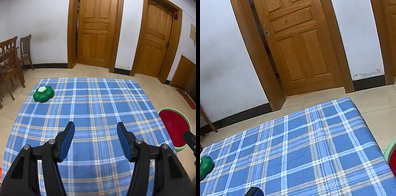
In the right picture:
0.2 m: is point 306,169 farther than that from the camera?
yes
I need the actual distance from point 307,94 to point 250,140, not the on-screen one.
1.77 m
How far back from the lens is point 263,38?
2.21 m
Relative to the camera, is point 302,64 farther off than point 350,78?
yes
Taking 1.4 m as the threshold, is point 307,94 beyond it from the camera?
yes
